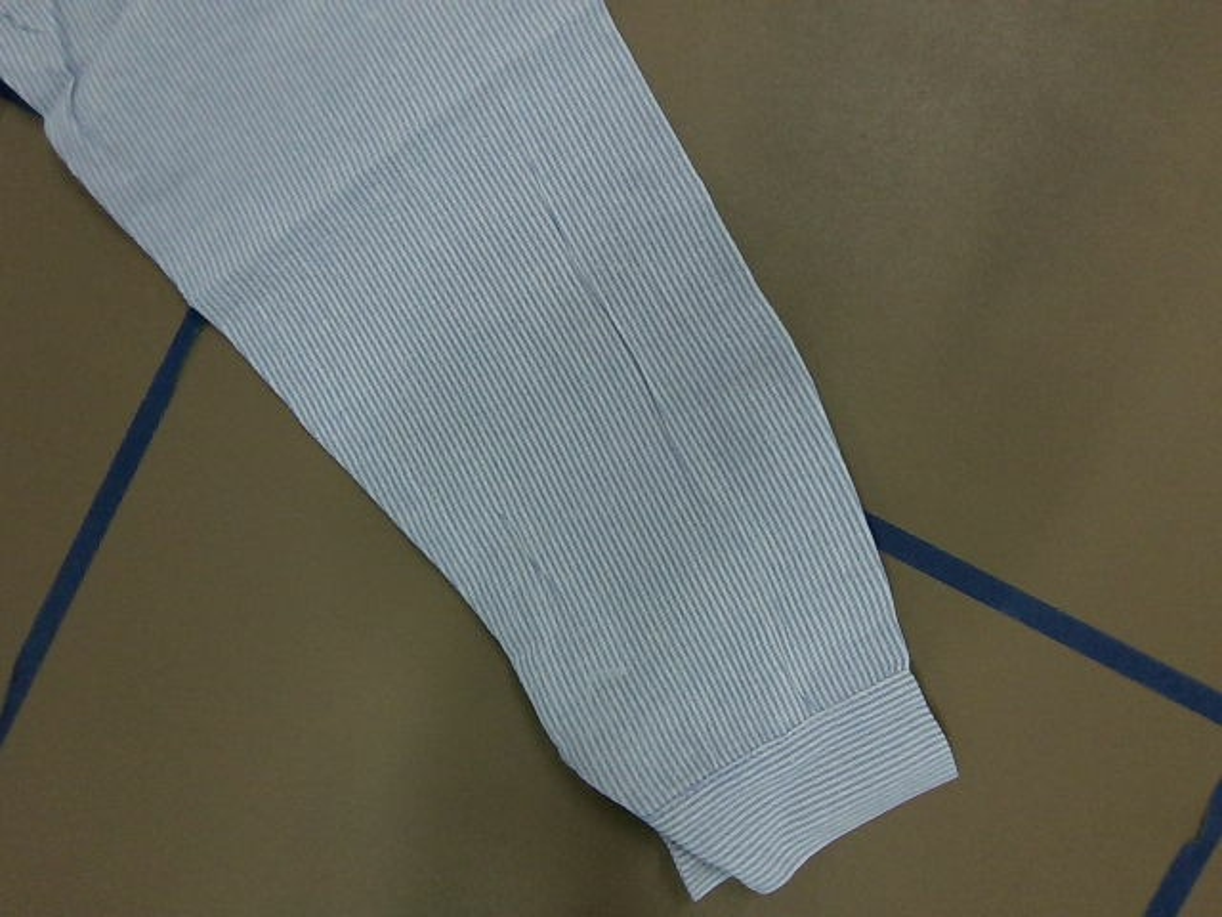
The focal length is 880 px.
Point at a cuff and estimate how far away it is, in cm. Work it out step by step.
Location: (867, 753)
Edges: (699, 859), (931, 715)
Size in the image = sqrt((931 - 699)^2 + (859 - 715)^2) = 273 px
True size ≈ 9.3 cm
Distance = focal length * true size / size in the image = 880 * 9.3 / 273 = 30.0 cm
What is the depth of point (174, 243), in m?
0.324
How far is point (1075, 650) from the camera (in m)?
0.303
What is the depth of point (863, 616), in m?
0.303
